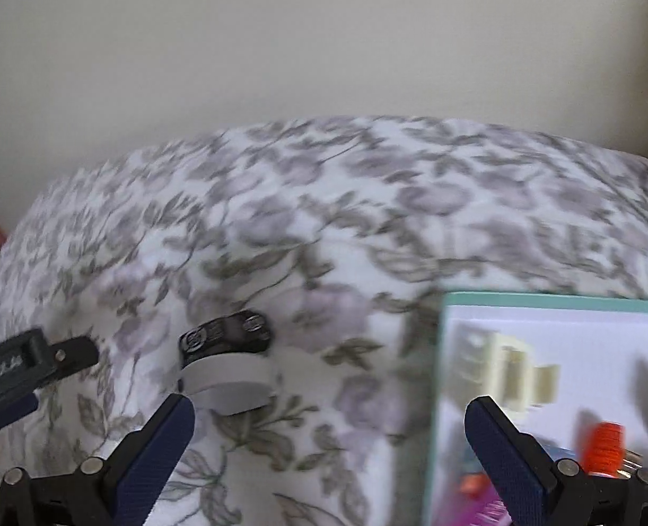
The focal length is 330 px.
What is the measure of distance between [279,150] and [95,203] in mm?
321

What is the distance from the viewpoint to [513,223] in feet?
0.83

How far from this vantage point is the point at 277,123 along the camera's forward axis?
426 millimetres

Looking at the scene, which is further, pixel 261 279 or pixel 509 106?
pixel 509 106

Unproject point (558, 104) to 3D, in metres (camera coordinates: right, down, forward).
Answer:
(0.315, -0.230, 0.323)

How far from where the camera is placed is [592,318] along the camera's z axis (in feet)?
0.58

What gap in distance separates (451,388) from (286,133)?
358 mm

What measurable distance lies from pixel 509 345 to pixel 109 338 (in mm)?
330

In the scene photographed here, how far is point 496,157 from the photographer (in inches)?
12.22

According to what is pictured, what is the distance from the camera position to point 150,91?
0.43m

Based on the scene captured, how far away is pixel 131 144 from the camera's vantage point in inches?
20.28

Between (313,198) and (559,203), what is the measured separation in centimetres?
24.8

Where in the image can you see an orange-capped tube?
[605,447]

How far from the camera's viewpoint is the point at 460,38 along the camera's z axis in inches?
12.11

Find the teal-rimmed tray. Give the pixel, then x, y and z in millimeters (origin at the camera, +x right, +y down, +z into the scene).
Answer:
(575, 299), at (169, 19, 172)

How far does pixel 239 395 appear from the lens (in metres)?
0.18

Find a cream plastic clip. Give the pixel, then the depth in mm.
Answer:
[506, 367], 156 mm

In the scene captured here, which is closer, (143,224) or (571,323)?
(571,323)

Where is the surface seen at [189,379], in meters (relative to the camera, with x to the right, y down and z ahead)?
(-0.081, 0.068, 0.174)

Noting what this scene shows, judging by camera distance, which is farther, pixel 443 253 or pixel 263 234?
pixel 263 234
